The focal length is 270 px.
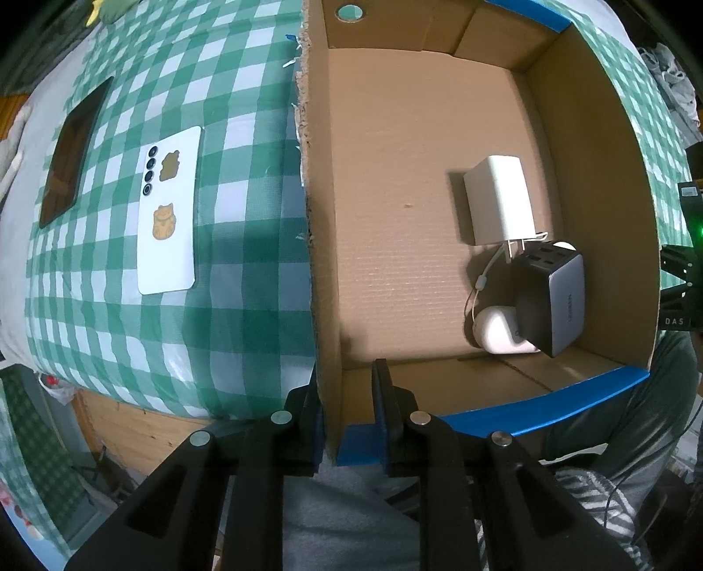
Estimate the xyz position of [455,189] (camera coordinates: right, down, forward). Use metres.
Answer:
(0.083, -0.084, 0.189)

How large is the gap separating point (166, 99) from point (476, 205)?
33.1cm

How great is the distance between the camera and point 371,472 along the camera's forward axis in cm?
24.2

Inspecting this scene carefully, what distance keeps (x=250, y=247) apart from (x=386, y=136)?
0.138 meters

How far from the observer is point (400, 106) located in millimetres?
183

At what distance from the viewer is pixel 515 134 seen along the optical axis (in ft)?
0.600

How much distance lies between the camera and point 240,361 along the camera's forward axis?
200 mm

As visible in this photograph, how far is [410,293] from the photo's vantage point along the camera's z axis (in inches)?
7.73

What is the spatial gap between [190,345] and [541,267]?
0.877 ft

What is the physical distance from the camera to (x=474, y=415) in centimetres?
11.1

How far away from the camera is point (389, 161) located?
0.615 feet

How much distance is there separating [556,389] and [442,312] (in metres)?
0.104

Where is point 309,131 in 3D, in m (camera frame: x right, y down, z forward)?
(-0.015, -0.062, 0.088)

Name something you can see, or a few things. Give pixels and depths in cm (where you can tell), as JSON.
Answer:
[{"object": "dark tablet", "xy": [73, 149]}, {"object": "white earbud case", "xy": [497, 330], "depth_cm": 17.2}, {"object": "white phone", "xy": [169, 215], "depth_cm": 19.5}, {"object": "green-and-white checked cloth", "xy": [246, 211], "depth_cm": 19.5}, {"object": "grey multi-port charger", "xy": [554, 303], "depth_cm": 12.5}, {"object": "cardboard box", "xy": [396, 176], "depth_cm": 18.8}]

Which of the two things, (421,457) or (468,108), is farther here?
(468,108)

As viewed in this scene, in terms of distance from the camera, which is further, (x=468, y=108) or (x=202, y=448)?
(x=468, y=108)

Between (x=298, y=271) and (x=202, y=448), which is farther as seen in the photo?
(x=298, y=271)

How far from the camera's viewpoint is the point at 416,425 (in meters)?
0.073
